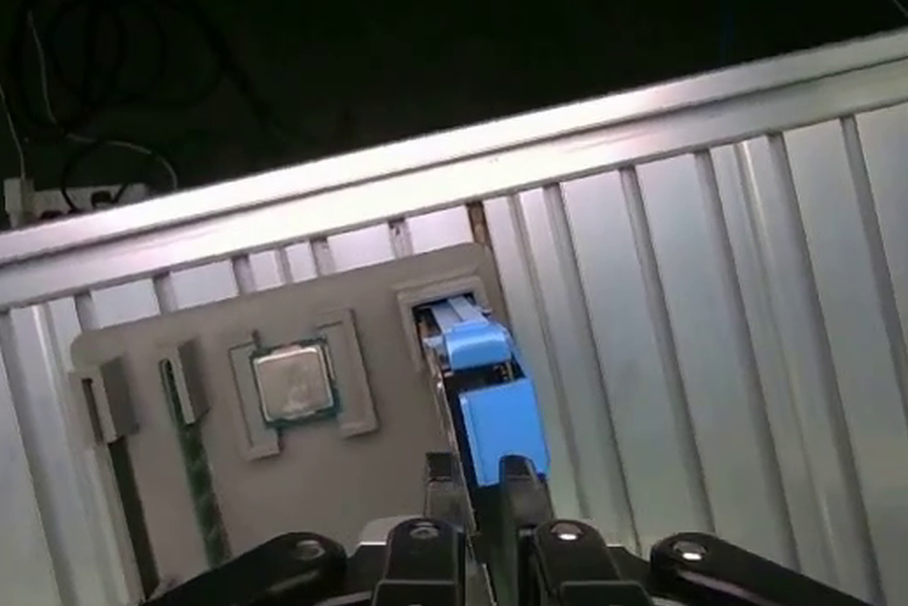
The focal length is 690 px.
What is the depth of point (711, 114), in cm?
34.9
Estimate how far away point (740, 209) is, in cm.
35.0
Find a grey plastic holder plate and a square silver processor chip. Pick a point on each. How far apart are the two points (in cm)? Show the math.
Grey plastic holder plate: at (340, 472), depth ≈ 33.3 cm
Square silver processor chip: at (293, 372), depth ≈ 32.0 cm
Offset across the image ≈ 5.5 cm
Depth offset = 33.3 - 32.0 = 1.3 cm
Distance = √(offset across the image² + depth offset²) = √(5.5² + 1.3²) = 5.7 cm
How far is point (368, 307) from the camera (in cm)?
33.4
